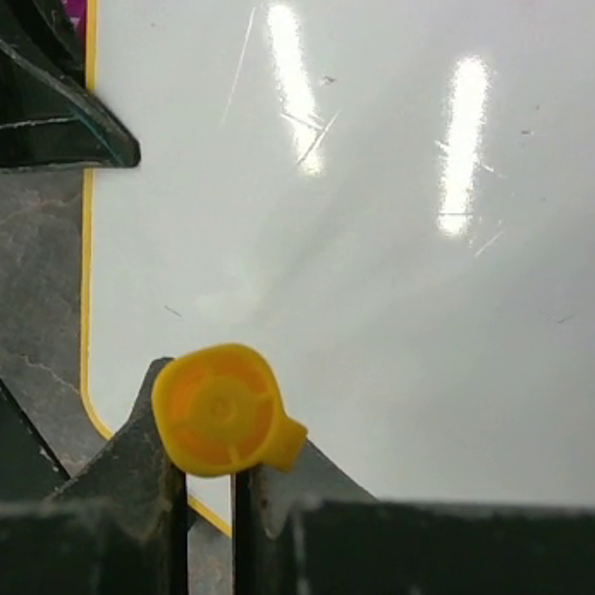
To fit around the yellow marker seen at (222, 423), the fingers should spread 1.6 cm.
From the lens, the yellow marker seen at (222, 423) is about 8.8 cm away.
